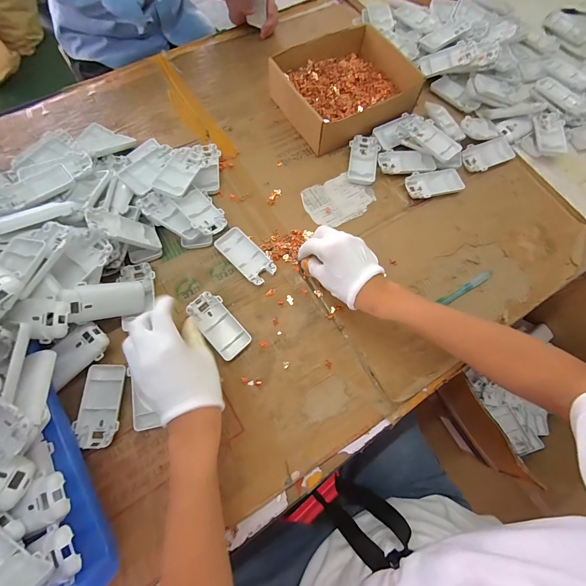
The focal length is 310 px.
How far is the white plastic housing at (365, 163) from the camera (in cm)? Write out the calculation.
Opposite edges: (366, 136), (360, 185)
Real size ≈ 8.6 cm
Size in pixels = √((366 - 360)² + (185 - 136)²) = 49 px
Depth = focal length × real size / size in pixels = 310 × 8.6 / 49 = 54.4 cm
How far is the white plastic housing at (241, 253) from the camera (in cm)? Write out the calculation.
Opposite edges: (218, 238), (264, 282)
Real size ≈ 9.6 cm
Size in pixels = √((264 - 218)² + (282 - 238)²) = 64 px
Depth = focal length × real size / size in pixels = 310 × 9.6 / 64 = 46.5 cm
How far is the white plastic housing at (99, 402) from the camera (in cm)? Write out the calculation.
Opposite edges: (104, 364), (92, 449)
Real size ≈ 10.9 cm
Size in pixels = √((104 - 92)² + (449 - 364)²) = 86 px
Depth = focal length × real size / size in pixels = 310 × 10.9 / 86 = 39.3 cm
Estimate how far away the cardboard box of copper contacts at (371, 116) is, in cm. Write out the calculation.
Opposite edges: (284, 115), (404, 55)
Real size ≈ 24.2 cm
Size in pixels = √((404 - 284)² + (115 - 55)²) = 134 px
Depth = focal length × real size / size in pixels = 310 × 24.2 / 134 = 56.0 cm
